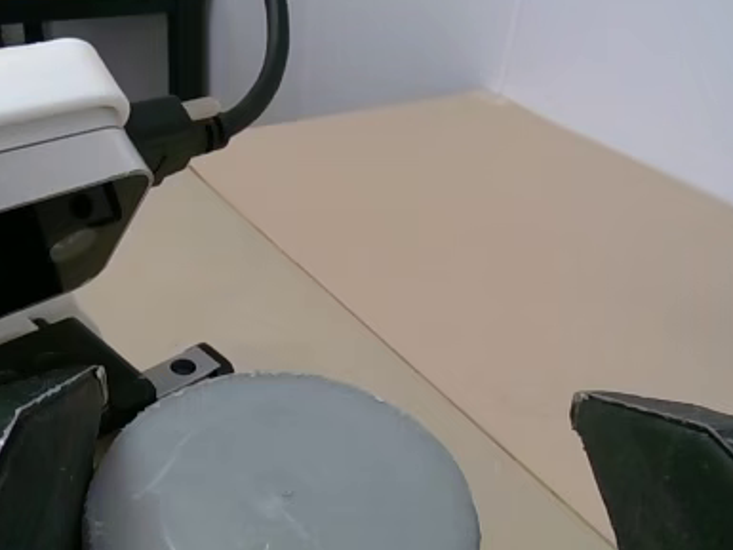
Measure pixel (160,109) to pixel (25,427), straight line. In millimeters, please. Around 96 mm, point to point.
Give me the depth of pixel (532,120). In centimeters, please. Maybe 81.8 cm.
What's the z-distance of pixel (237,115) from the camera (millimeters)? Estimated at 168 mm.
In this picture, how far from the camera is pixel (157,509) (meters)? I'd say 0.083 m.
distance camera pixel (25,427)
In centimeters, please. It's about 7.0 cm away.
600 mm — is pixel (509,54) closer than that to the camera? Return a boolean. false
